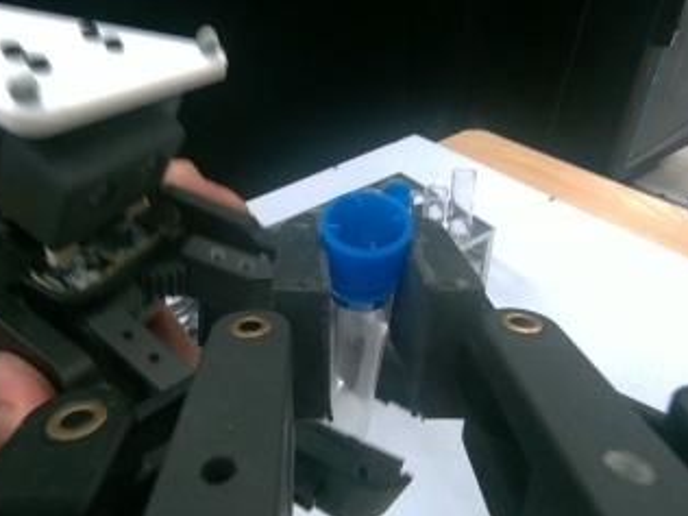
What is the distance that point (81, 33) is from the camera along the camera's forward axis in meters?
0.118

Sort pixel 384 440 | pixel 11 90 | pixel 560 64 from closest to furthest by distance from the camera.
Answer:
pixel 11 90 → pixel 384 440 → pixel 560 64

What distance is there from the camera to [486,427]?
75 millimetres

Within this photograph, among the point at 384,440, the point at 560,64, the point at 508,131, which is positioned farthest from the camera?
the point at 508,131

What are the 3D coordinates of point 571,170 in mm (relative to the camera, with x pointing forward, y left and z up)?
(546, -257, 99)

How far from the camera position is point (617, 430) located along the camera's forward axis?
54 millimetres

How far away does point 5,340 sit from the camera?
0.112 metres

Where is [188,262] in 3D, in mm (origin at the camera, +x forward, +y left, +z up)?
(151, 50, -1)

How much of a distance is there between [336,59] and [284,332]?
47.77 inches

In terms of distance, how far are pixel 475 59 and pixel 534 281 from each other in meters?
1.192

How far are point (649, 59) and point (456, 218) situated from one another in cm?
127.4

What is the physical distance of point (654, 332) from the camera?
0.334m

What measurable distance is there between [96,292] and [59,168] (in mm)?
34

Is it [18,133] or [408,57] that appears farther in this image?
[408,57]

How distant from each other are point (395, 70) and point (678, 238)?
1024 mm

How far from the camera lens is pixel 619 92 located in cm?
129.2

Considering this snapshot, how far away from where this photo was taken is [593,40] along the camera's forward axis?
48.07 inches

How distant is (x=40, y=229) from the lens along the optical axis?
0.116 metres

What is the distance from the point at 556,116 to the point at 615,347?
1.201m

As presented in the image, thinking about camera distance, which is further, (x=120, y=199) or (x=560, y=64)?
(x=560, y=64)

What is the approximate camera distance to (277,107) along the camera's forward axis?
113.3 cm

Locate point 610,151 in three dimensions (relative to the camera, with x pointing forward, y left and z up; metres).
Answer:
(1.390, -0.766, 0.307)

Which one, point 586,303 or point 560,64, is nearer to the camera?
point 586,303
